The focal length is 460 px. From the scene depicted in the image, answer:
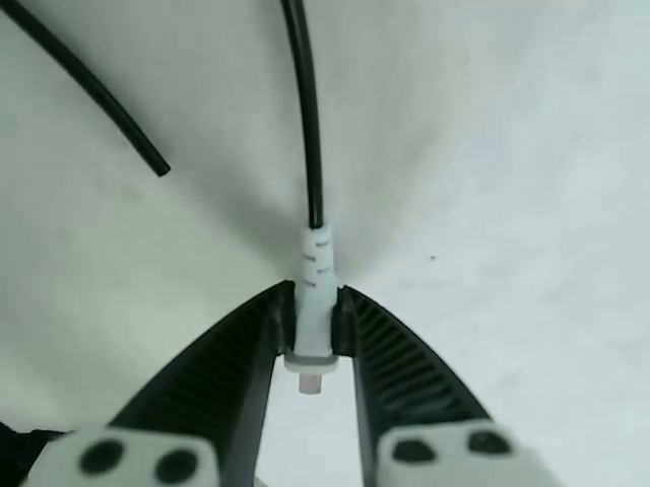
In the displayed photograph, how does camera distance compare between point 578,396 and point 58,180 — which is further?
point 578,396

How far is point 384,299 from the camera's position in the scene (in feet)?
0.43

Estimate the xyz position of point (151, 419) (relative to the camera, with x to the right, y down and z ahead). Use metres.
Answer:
(-0.030, 0.033, 0.084)

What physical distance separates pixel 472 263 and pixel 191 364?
72 millimetres

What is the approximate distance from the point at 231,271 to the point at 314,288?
0.091ft

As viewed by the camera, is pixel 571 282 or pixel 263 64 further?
pixel 571 282

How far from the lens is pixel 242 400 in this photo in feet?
0.30

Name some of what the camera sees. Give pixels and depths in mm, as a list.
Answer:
- white two-prong plug (316, 266): 115 mm

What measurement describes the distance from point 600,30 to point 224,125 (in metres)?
0.07

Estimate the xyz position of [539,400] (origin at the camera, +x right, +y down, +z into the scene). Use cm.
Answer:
(7.0, 5.2, 14.7)

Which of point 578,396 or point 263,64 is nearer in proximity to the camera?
point 263,64

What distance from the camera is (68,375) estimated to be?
0.18 meters

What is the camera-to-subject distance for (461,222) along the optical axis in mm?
110

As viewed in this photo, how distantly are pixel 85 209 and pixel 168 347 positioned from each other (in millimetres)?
58

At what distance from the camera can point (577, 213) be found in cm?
10.4

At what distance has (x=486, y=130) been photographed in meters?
0.10

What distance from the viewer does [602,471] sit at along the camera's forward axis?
167 mm

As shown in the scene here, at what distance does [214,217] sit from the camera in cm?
12.0
